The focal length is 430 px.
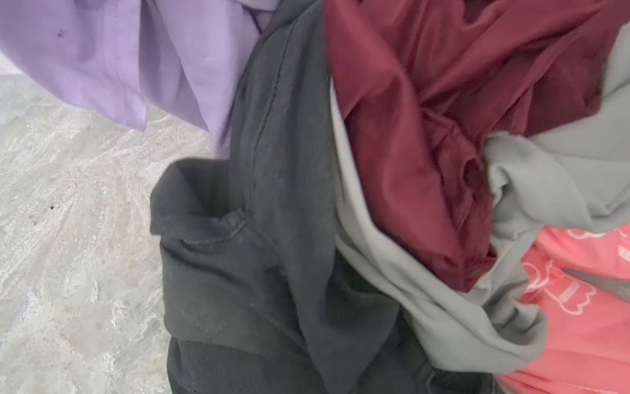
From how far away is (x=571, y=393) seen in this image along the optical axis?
0.30 m

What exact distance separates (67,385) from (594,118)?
16.45 inches

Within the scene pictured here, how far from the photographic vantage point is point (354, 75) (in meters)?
0.20

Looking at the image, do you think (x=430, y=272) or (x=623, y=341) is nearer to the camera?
(x=430, y=272)

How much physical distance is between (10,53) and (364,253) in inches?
6.94

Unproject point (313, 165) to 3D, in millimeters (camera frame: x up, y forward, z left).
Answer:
(12, 193, 3)

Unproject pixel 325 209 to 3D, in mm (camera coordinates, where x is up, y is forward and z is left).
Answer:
(-6, 188, -3)

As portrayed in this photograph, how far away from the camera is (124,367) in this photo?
35.0cm

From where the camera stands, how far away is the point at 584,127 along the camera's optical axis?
9.55 inches

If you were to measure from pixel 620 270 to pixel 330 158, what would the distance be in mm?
248

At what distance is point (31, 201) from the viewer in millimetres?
471

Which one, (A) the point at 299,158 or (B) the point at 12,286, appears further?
(B) the point at 12,286

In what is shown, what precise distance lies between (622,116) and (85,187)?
0.48 meters

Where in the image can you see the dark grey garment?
(297, 335)

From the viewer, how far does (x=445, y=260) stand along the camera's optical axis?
20.2cm

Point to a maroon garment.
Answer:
(462,71)

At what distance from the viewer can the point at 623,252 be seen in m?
0.33

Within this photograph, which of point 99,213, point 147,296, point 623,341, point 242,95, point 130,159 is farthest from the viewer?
point 130,159

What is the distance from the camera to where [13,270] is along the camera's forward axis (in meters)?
0.42
